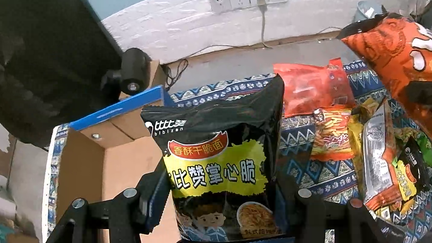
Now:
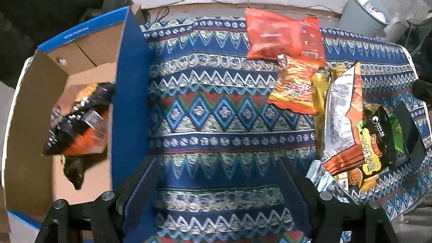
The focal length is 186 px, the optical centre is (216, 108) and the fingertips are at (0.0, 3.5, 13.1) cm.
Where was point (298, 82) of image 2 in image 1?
[336, 134]
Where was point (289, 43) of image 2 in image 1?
[321, 93]
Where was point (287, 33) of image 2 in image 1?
[317, 84]
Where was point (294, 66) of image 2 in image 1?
[330, 119]
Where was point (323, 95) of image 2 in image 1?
[359, 138]
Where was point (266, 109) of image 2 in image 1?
[310, 164]
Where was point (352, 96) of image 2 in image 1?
[385, 136]
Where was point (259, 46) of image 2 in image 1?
[294, 104]
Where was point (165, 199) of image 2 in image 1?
out of view
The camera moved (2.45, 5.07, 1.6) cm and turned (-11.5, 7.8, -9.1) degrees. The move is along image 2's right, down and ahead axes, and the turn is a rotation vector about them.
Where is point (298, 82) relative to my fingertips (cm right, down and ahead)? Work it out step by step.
In image 1: (336, 134)
Lens distortion: too large to triangulate
Estimated depth ≈ 24.1 cm
Right of the camera ≈ 11.5 cm
Down from the camera ≈ -3.8 cm
From the fingertips = (right, down, depth) - fingertips = (11.5, -3.8, 24.1) - (0.0, 3.5, 13.1) = (11.5, -7.3, 11.0) cm
Between the fingers? no
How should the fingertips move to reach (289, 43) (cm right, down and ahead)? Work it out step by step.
In image 1: (321, 93)
Lens distortion: too large to triangulate
Estimated depth ≈ 27.5 cm
Right of the camera ≈ 12.1 cm
Down from the camera ≈ -10.8 cm
From the fingertips = (right, down, depth) - fingertips = (12.1, -10.8, 27.5) - (0.0, 3.5, 13.1) = (12.1, -14.3, 14.4) cm
Between the fingers? no
